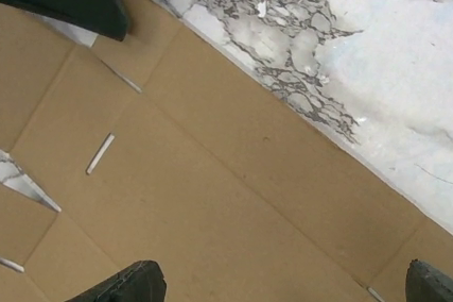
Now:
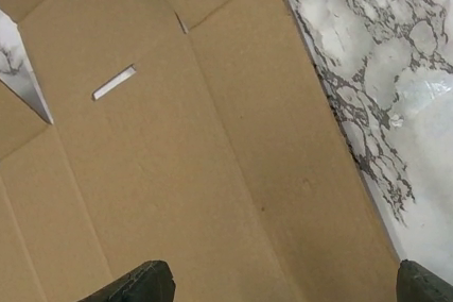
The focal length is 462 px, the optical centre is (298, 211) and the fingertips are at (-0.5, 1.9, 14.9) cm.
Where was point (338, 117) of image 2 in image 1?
[284, 94]
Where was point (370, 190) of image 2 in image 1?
[324, 133]
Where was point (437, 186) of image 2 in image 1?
[368, 108]
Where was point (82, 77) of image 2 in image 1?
[73, 163]
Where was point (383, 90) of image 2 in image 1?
[308, 64]
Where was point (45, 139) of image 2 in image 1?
[58, 226]
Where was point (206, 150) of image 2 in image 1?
[190, 162]
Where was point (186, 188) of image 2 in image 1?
[184, 197]
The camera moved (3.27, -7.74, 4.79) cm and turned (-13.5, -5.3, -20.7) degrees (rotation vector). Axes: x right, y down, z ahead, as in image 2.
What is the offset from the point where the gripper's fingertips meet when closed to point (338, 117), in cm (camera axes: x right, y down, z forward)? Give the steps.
Same point in image 1: (284, 94)
Lens distortion: small
Corrected for the turn = (284, 94) rotated by (13.5, 5.3, 20.7) degrees = (394, -19)
Shift in y = -19 − 117 = -136 px
Pixels from centre = -19 − 211 = -230 px
Depth = (focal length × move down − pixels from centre × move ahead) / shift = (462 × (-7.74) − (-230) × 4.79) / (-136) = (-3575.88 − (-1101.7)) / (-136) = -2474.18 / (-136) = 18.2 cm
Right of the camera = (x − centre x) × depth / focal length = (338 − 298) × 18.2 / 462 = 1.6 cm
Down from the camera = (y − centre y) × depth / focal length = (117 − 211) × 18.2 / 462 = -3.7 cm
Offset = (right, down, depth) − fingertips = (1.6, -3.7, 18.2) − (-0.5, 1.9, 14.9) = (2.1, -5.6, 3.3) cm
Would closing now pinch that exact spot? no
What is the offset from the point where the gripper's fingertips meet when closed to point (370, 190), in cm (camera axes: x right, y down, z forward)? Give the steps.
Same point in image 1: (324, 133)
Lens distortion: small
Corrected for the turn = (324, 133) rotated by (13.5, 5.3, 20.7) degrees = (418, 39)
Shift in y = 39 − 190 = -151 px
Pixels from centre = 39 − 211 = -172 px
Depth = (focal length × move down − pixels from centre × move ahead) / shift = (462 × (-7.74) − (-172) × 4.79) / (-151) = (-3575.88 − (-823.88)) / (-151) = -2752 / (-151) = 18.2 cm
Right of the camera = (x − centre x) × depth / focal length = (370 − 298) × 18.2 / 462 = 2.8 cm
Down from the camera = (y − centre y) × depth / focal length = (190 − 211) × 18.2 / 462 = -0.8 cm
Offset = (right, down, depth) − fingertips = (2.8, -0.8, 18.2) − (-0.5, 1.9, 14.9) = (3.3, -2.7, 3.3) cm
Would closing now pinch that exact spot? no
